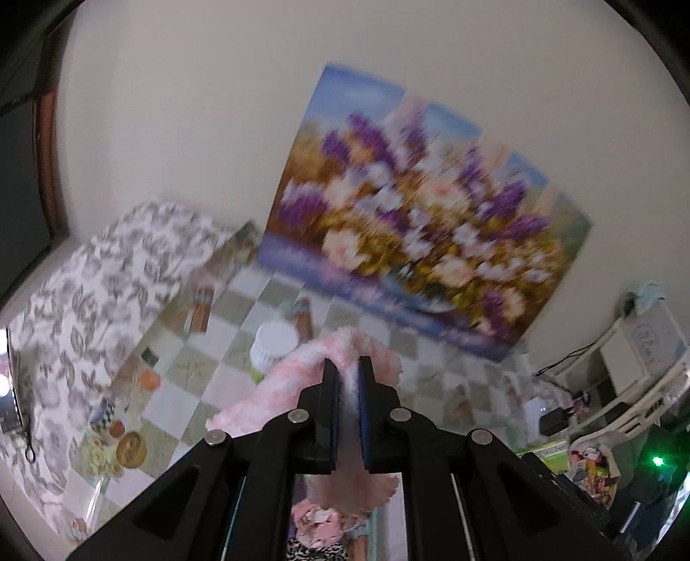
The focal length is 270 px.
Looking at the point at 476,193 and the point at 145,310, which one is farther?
the point at 476,193

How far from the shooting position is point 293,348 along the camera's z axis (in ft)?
0.954

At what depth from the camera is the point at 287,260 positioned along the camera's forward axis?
0.492 m

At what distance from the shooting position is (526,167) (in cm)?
34.1

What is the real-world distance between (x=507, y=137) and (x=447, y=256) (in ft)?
0.821

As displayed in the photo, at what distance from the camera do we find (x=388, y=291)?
0.495 m

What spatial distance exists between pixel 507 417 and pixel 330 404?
21.19 inches

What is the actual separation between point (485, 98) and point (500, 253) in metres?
0.284

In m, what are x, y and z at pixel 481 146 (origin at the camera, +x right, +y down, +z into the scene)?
(0.228, -0.247, 0.343)

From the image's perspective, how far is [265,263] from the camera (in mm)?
501

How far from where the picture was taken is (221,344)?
1.196 feet

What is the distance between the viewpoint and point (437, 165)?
37.4 cm

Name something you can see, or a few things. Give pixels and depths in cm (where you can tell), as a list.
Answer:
- fluffy pink-and-white wavy-striped cloth (345, 358)
- checkered tablecloth (215, 345): 35.9 cm

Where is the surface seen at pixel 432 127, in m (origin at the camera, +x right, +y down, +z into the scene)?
(0.142, -0.269, 0.344)

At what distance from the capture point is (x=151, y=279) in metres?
0.387

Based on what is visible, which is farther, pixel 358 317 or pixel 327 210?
pixel 358 317

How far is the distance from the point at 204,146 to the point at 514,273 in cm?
70.7

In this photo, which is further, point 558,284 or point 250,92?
point 558,284
